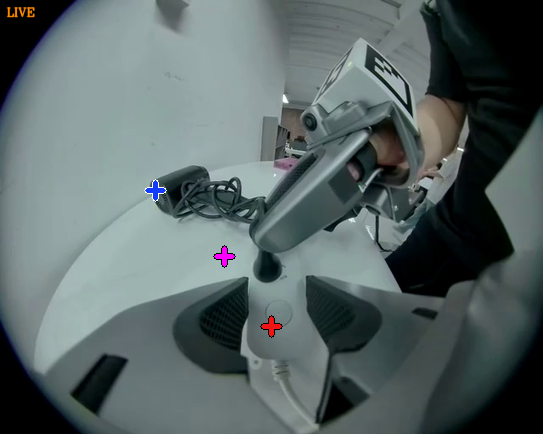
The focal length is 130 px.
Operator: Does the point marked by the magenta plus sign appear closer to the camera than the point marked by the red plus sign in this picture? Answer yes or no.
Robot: No.
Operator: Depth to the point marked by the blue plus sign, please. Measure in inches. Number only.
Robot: 7.4
